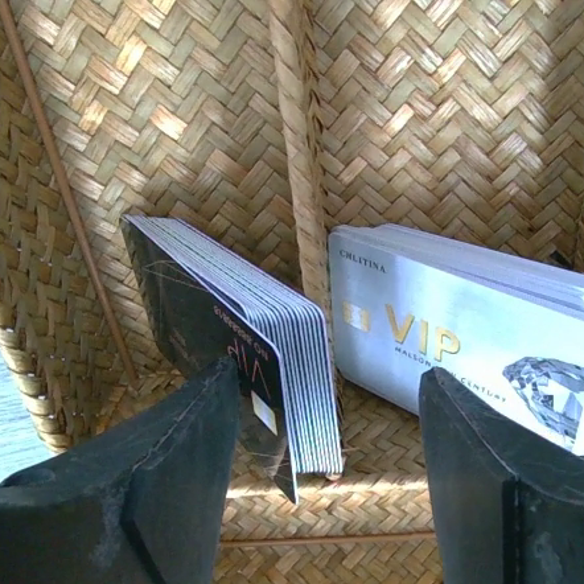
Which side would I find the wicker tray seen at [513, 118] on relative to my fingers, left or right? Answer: right
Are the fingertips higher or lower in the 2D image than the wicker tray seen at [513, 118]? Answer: lower
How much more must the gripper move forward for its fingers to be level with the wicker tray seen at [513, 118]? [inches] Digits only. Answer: 3.0
